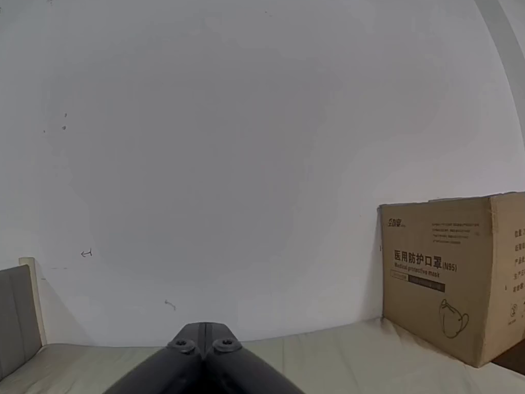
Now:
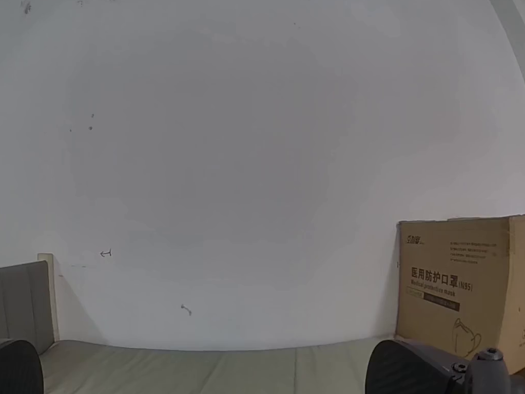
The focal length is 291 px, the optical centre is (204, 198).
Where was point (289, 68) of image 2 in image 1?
[262, 56]
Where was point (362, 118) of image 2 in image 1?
[337, 104]
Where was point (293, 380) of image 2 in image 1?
[281, 369]
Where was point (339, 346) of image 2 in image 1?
[327, 332]
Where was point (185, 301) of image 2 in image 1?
[169, 296]
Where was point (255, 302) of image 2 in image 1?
[239, 294]
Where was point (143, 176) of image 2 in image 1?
[119, 173]
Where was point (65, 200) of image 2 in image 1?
[42, 202]
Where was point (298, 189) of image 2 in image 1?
[276, 177]
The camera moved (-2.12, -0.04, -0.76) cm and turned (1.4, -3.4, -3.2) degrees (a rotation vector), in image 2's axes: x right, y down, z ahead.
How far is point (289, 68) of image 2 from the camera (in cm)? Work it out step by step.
Match in image 1: (262, 56)
Lens distortion: too large to triangulate
Depth by eye ≈ 118.4 cm
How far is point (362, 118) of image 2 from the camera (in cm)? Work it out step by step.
Match in image 1: (337, 104)
Lens distortion: too large to triangulate
Depth by eye ≈ 114.2 cm
